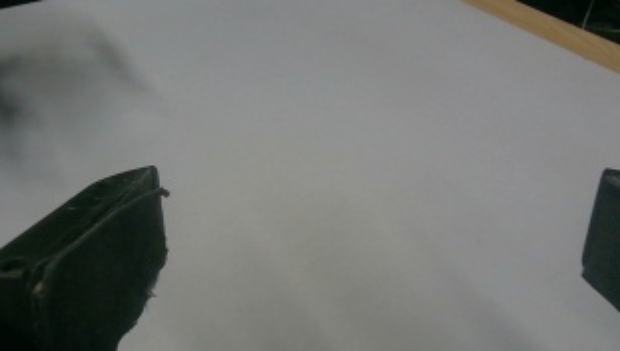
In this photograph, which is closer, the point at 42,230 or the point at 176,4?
the point at 42,230

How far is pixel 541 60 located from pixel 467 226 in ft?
0.723

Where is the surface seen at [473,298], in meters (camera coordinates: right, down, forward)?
(0.086, 0.064, 0.225)

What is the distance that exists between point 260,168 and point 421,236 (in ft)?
0.371

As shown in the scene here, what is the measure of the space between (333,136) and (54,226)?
0.254 metres

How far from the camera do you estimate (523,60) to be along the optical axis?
38.4 centimetres

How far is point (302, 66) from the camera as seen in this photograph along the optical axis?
0.377 m

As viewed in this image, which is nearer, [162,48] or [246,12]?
[162,48]

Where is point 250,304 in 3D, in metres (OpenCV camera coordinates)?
(-0.030, 0.066, 0.224)

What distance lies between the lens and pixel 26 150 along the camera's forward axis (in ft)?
0.995

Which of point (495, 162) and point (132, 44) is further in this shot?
point (132, 44)

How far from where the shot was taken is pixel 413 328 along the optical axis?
0.214 meters

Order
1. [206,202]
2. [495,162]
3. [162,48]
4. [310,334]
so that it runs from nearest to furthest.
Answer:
[310,334] → [206,202] → [495,162] → [162,48]

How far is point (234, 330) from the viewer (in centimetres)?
21.5

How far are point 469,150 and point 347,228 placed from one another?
11.3 centimetres

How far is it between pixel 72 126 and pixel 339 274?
226 mm

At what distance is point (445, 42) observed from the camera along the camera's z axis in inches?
16.00

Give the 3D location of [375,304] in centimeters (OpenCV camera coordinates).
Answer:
(3.4, 6.6, 22.3)

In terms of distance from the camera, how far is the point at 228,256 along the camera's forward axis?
0.802 feet

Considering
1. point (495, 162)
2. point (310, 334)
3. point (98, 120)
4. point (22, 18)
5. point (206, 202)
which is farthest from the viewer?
point (22, 18)

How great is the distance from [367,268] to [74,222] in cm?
18.7

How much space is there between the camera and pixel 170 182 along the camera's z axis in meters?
0.283

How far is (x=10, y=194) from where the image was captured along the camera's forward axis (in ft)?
0.906
